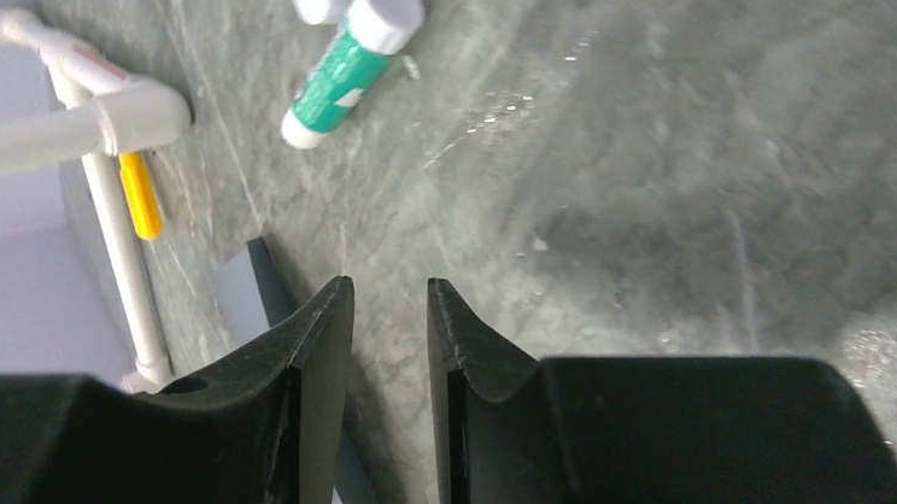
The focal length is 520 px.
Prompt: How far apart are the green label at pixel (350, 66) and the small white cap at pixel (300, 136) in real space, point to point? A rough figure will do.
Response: 4cm

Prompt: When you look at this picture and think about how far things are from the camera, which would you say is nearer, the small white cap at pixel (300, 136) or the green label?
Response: The green label

